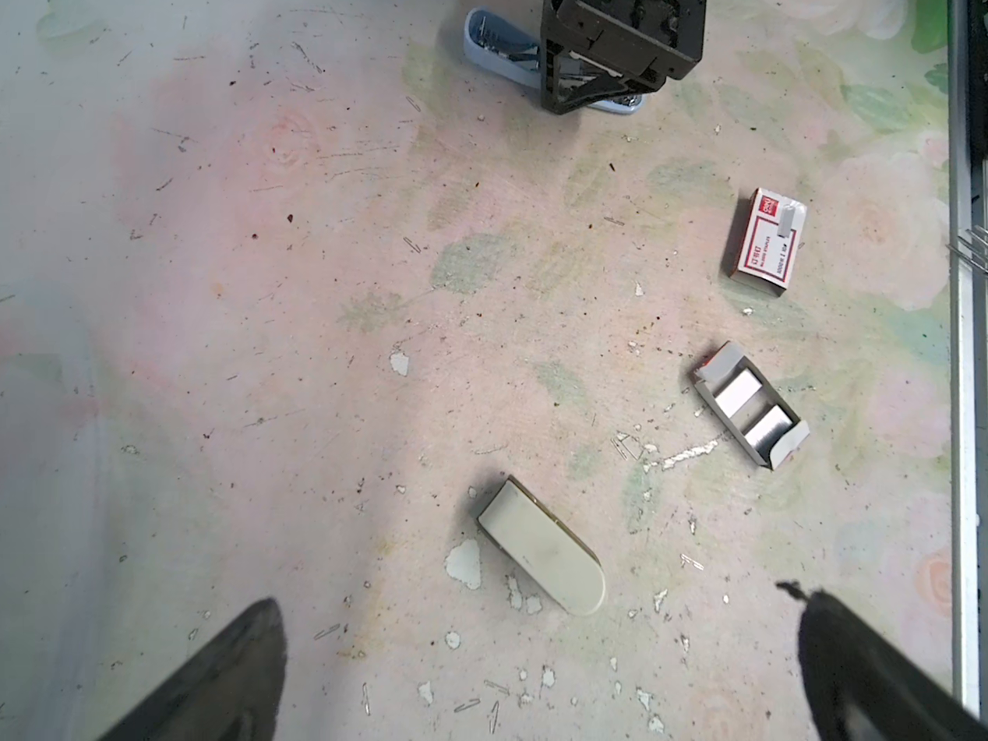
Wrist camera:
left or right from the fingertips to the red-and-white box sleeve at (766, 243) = right
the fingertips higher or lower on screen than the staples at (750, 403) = lower
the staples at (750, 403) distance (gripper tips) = 22.2 centimetres
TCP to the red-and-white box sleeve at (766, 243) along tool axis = 21.9 centimetres
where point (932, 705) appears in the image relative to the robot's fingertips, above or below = below
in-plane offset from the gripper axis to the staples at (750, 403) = right by 11.8 centimetres; down by 7.9 centimetres
